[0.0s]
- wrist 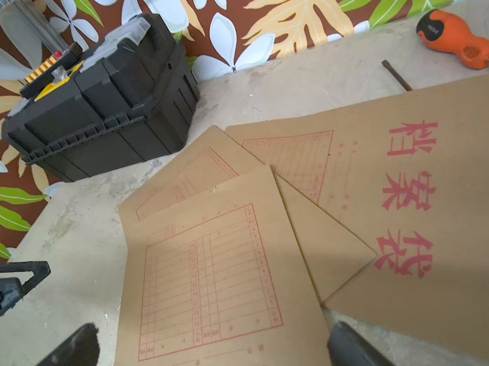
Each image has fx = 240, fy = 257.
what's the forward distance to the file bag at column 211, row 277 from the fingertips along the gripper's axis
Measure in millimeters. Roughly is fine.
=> 148mm in the pointing direction.
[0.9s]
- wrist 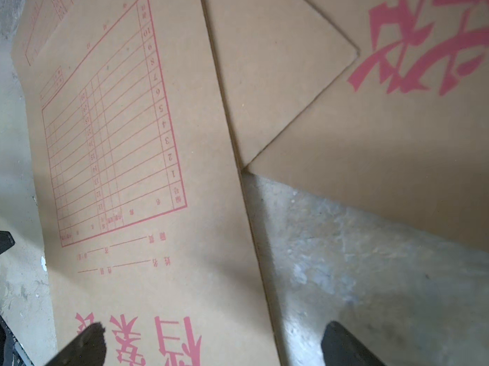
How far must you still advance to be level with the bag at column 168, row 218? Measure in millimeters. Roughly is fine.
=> Approximately 69mm.
